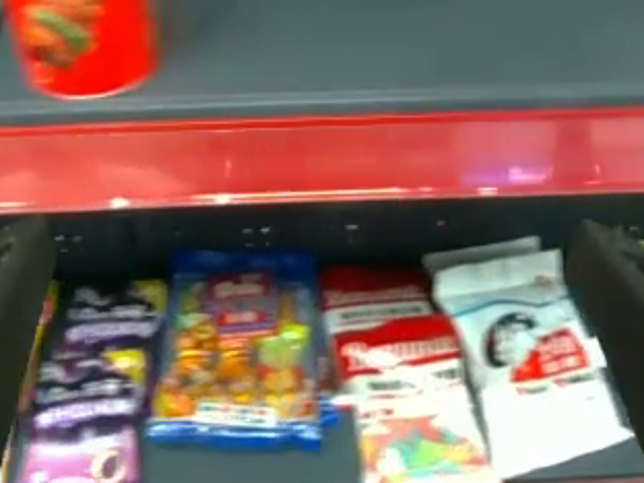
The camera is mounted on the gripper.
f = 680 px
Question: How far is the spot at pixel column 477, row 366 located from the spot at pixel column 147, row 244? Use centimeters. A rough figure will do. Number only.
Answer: 37

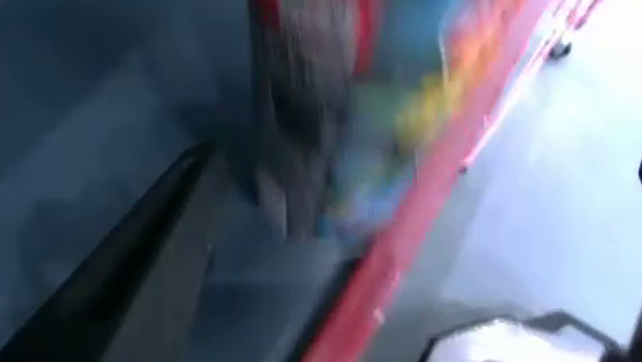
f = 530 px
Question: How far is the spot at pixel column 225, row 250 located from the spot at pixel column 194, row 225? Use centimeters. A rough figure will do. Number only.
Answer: 13

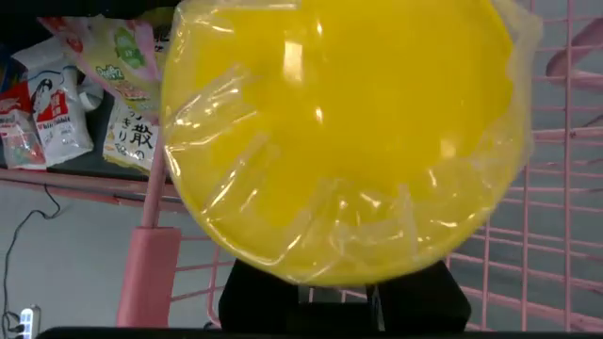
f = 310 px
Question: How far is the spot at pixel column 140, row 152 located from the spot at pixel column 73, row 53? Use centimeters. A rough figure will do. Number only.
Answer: 17

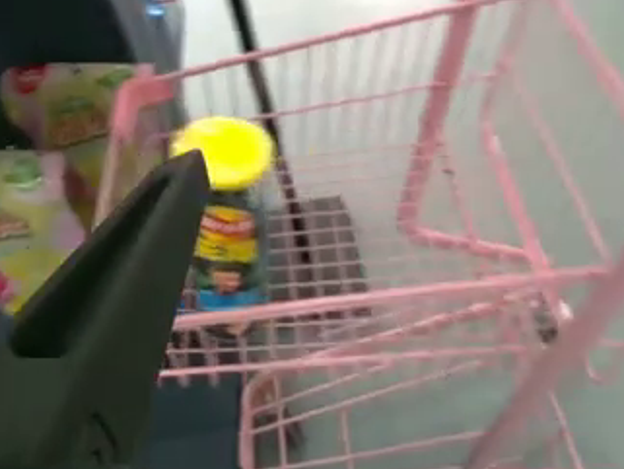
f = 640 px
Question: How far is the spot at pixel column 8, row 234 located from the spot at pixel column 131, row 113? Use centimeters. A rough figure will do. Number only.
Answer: 17

